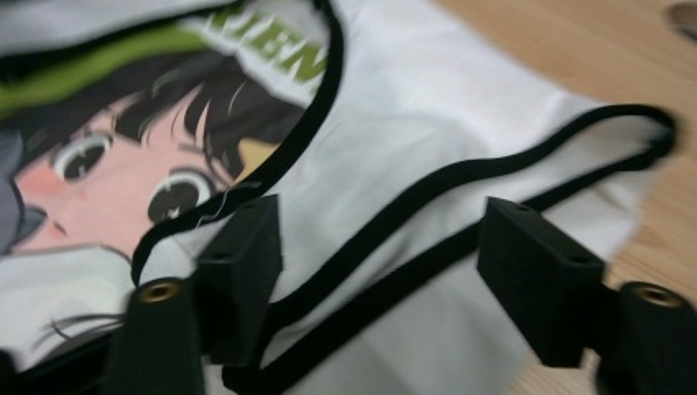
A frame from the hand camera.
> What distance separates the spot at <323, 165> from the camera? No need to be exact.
Depth: 14 cm.
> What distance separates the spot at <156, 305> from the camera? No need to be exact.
Depth: 6 cm.
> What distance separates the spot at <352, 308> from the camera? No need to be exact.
Depth: 12 cm.
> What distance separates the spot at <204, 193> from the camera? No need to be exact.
Depth: 13 cm.
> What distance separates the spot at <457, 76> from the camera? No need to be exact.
Depth: 17 cm.
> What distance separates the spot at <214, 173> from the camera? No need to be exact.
Depth: 14 cm.
